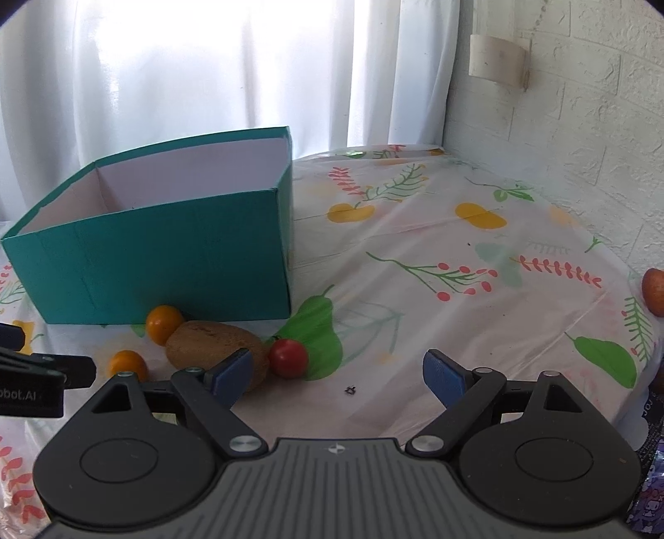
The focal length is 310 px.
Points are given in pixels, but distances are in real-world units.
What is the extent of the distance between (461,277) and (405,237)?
84 mm

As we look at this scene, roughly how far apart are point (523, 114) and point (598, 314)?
37.9 centimetres

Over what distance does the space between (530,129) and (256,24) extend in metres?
0.495

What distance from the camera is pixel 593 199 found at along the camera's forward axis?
0.347 meters

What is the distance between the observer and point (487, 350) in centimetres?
22.1

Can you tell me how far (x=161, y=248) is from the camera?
19.0 cm

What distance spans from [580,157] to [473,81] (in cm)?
27.2

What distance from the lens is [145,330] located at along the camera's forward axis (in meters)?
0.230

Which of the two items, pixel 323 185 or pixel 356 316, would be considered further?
pixel 323 185

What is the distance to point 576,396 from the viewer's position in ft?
0.213

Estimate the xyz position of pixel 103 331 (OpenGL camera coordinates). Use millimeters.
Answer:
(-214, -49, -224)

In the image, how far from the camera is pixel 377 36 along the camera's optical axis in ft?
1.388

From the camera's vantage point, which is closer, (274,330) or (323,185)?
(274,330)

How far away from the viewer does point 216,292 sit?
0.221m

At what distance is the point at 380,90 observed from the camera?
505 mm

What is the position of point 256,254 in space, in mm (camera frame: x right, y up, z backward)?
(-54, 17, -206)

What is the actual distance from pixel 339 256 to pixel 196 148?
22.9cm

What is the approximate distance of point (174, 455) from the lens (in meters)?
0.048

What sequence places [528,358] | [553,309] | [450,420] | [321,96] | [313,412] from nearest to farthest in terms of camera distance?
[450,420] → [313,412] → [528,358] → [553,309] → [321,96]

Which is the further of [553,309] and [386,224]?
[386,224]

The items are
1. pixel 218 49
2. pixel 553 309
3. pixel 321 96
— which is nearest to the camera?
pixel 553 309

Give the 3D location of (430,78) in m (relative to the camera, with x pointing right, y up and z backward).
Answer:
(0.198, 0.422, -0.529)

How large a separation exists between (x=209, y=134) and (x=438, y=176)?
37.6 cm
